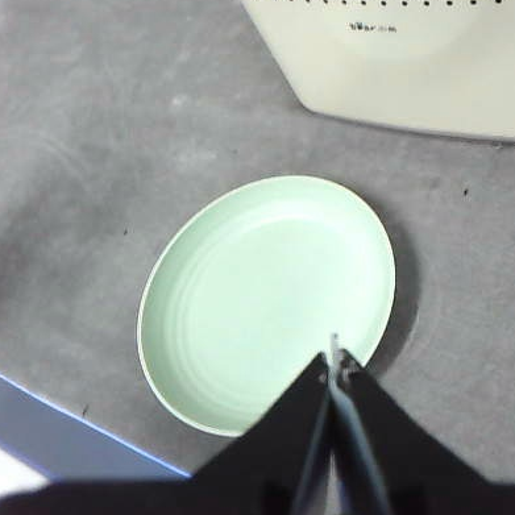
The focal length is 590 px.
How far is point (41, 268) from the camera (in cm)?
54.4
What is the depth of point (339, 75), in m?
0.429
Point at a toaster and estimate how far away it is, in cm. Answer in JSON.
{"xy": [474, 37], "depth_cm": 34.2}
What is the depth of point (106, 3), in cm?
71.7
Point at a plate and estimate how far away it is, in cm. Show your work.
Location: (281, 266)
Opposite edges: (143, 364), (383, 230)
Size in pixels = √((383 - 143)² + (364 - 230)²) = 275 px
Actual size ≈ 19.6 cm
Distance = focal length · actual size / size in pixels = 590 · 19.6 / 275 = 42.1 cm
